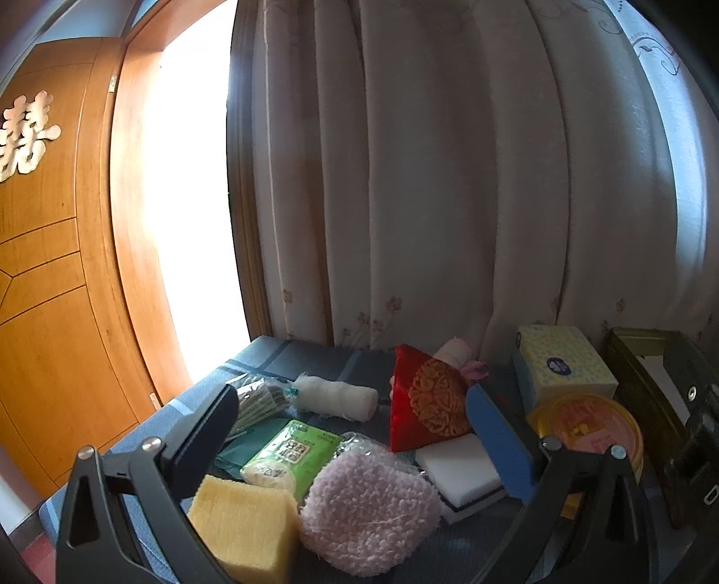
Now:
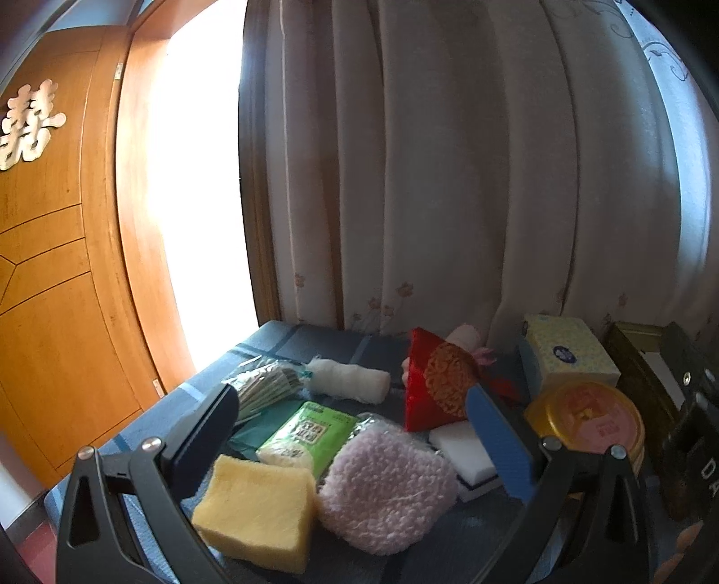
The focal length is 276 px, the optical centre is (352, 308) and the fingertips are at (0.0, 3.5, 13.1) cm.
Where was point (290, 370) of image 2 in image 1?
[276, 388]
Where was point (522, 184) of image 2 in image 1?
[512, 192]
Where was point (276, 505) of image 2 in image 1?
[256, 525]
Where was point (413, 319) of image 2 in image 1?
[404, 334]
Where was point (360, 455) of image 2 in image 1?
[339, 478]
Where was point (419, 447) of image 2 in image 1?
[402, 469]
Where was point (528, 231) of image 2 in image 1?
[520, 240]
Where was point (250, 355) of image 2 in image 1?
[239, 371]
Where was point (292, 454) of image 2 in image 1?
[275, 474]
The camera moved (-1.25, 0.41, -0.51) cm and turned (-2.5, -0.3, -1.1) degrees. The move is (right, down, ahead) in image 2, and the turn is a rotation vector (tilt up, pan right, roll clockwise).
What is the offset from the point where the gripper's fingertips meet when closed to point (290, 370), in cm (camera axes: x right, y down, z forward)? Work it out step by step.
In image 1: (276, 388)
Lens distortion: too large to triangulate
Depth ≈ 24.6 cm
Right of the camera ≈ -5.7 cm
Down from the camera ≈ 5.8 cm
Offset = (right, down, depth) - fingertips = (-5.7, 5.8, 24.6) - (0.0, 3.5, 13.1) = (-5.7, 2.3, 11.5) cm
Between the fingers? no
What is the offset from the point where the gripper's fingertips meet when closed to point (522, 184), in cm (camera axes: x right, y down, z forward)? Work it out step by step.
In image 1: (512, 192)
Lens distortion: too large to triangulate
Depth ≈ 22.7 cm
Right of the camera ≈ 17.7 cm
Down from the camera ≈ -12.9 cm
Offset = (right, down, depth) - fingertips = (17.7, -12.9, 22.7) - (0.0, 3.5, 13.1) = (17.7, -16.4, 9.6) cm
Between the fingers? no
